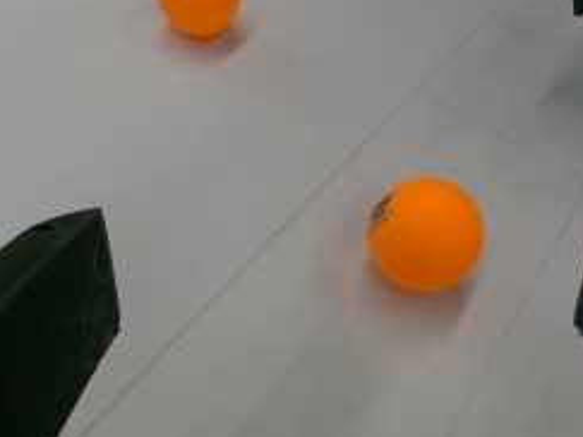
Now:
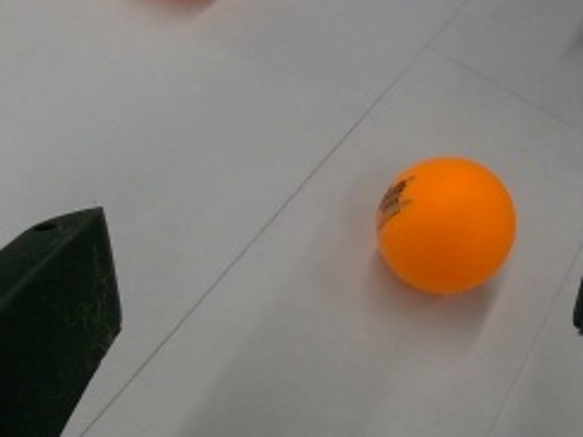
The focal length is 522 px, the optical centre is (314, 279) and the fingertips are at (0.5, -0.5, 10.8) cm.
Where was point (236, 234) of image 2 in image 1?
[246, 243]
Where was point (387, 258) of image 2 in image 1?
[376, 261]
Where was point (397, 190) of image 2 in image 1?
[384, 202]
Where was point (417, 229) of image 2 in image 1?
[402, 235]
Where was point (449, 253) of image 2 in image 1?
[427, 253]
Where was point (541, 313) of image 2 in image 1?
[511, 310]
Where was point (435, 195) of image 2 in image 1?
[416, 207]
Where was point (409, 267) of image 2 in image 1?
[395, 269]
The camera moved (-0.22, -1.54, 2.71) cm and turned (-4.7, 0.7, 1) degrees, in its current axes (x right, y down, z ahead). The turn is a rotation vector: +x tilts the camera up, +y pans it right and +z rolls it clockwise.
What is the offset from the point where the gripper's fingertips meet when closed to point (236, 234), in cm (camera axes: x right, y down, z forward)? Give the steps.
In image 1: (246, 243)
Lens distortion: small
Corrected for the turn = (246, 243) rotated by (4.7, -0.7, -1) degrees = (238, 201)
Disparity in y = 201 - 234 = -33 px
Pixels from centre = 201 - 279 = -78 px
Depth = (focal length * move down - pixels from centre * move ahead) / disparity = (522 * (-1.54) - (-78) * 2.71) / (-33) = (-803.88 - (-211.38)) / (-33) = -592.5 / (-33) = 18.0 cm
Right of the camera = (x - centre x) * depth / focal length = (236 - 314) * 18.0 / 522 = -2.7 cm
Down from the camera = (y - centre y) * depth / focal length = (234 - 279) * 18.0 / 522 = -1.6 cm
Offset = (right, down, depth) - fingertips = (-2.7, -1.6, 18.0) - (0.5, -0.5, 10.8) = (-3.2, -1.1, 7.2) cm
Between the fingers? no
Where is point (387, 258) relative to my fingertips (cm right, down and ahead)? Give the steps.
In image 1: (376, 261)
Lens distortion: small
Corrected for the turn = (376, 261) rotated by (4.7, -0.7, -1) degrees = (369, 217)
Disparity in y = 217 - 258 = -41 px
Pixels from centre = 217 - 279 = -62 px
Depth = (focal length * move down - pixels from centre * move ahead) / disparity = (522 * (-1.54) - (-62) * 2.71) / (-41) = (-803.88 - (-168.02)) / (-41) = -635.86 / (-41) = 15.5 cm
Right of the camera = (x - centre x) * depth / focal length = (387 - 314) * 15.5 / 522 = 2.2 cm
Down from the camera = (y - centre y) * depth / focal length = (258 - 279) * 15.5 / 522 = -0.6 cm
Offset = (right, down, depth) - fingertips = (2.2, -0.6, 15.5) - (0.5, -0.5, 10.8) = (1.7, -0.1, 4.7) cm
Between the fingers? no
